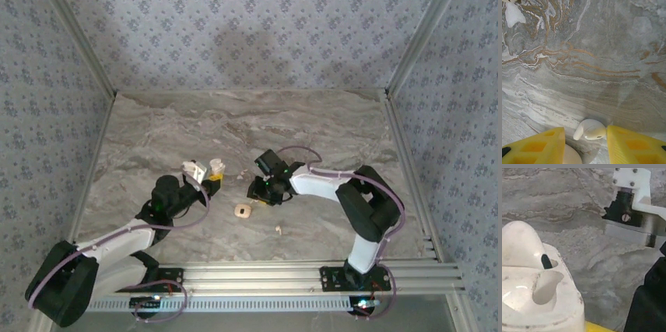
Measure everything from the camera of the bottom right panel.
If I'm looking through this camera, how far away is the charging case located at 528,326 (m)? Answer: Looks like 0.056 metres.
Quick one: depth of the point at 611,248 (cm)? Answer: 35.5 centimetres or so.
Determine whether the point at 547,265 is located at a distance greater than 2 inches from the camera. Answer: Yes
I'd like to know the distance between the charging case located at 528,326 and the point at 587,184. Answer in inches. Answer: Just about 15.5 inches.
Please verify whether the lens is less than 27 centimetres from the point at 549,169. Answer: No
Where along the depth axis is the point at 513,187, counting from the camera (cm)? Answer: 40.3 centimetres.
